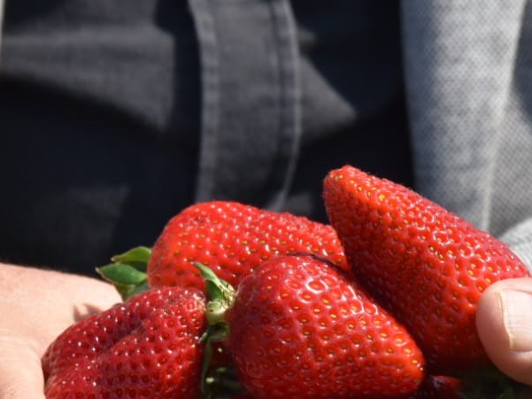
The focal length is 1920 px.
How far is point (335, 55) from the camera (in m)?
0.552
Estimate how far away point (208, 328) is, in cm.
43.6
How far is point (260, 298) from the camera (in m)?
0.421
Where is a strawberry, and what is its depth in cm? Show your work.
Position in the image: (219, 246)
Edges: (101, 268), (330, 228)
Size in the image = sqrt((330 - 101)^2 + (268 - 228)^2) = 232 px
Physical size: about 5.5 cm
Depth = focal length * physical size / size in the image = 1920 * 5.5 / 232 = 45.5 cm
